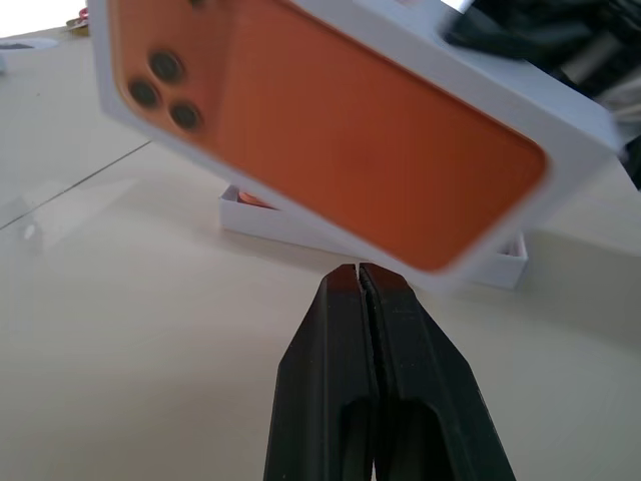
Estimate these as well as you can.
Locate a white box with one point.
506,273

